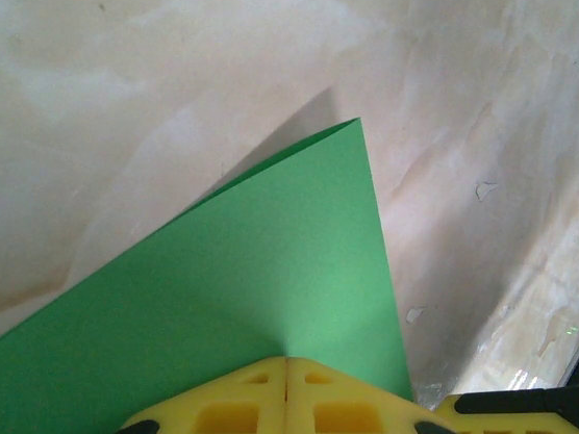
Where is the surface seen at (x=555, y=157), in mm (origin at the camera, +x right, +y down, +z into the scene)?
(123, -27, 190)

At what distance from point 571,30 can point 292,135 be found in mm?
157

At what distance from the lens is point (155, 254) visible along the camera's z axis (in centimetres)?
6.6

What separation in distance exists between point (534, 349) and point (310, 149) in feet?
0.744

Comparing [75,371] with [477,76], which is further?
[477,76]

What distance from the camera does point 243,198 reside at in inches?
2.93

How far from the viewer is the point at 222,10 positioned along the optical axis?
0.067 m

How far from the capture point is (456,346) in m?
0.159

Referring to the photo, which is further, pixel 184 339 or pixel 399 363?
pixel 399 363

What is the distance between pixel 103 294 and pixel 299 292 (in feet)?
0.133

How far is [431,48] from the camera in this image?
0.108 metres

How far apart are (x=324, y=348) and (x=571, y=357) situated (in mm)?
308

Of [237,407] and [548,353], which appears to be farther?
[548,353]

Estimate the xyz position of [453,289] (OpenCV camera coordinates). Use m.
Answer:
(0.059, 0.026, 0.146)

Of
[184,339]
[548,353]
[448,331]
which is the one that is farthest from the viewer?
[548,353]

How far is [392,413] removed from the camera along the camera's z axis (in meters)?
0.066

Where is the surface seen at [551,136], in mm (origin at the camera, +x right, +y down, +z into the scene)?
(115, -35, 182)

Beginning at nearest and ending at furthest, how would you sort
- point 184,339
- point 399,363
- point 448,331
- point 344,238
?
1. point 184,339
2. point 344,238
3. point 399,363
4. point 448,331

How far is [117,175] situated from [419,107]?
81 millimetres

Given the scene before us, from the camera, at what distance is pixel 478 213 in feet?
0.484

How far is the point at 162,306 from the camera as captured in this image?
0.224ft

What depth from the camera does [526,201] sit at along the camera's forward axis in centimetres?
17.7

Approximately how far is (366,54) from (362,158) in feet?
0.075
